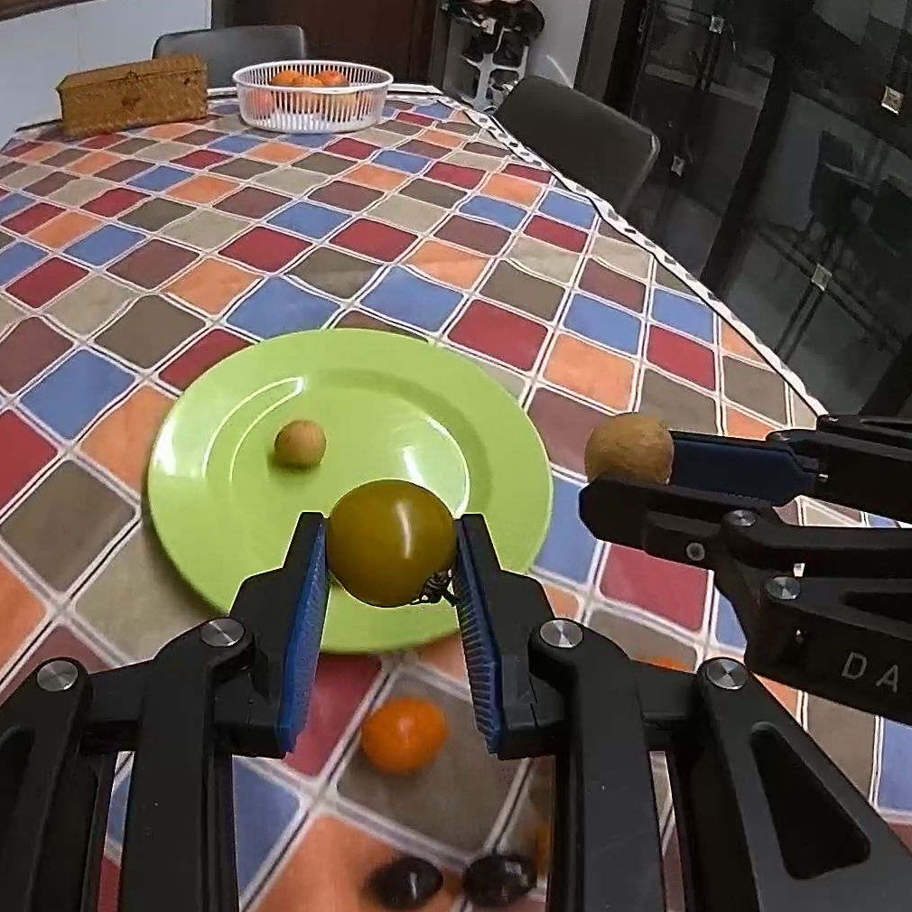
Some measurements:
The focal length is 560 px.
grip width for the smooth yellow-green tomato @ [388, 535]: 27 mm
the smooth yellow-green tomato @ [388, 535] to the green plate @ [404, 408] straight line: 242 mm
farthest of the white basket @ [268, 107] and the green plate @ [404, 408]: the white basket
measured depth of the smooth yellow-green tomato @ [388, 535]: 106 mm
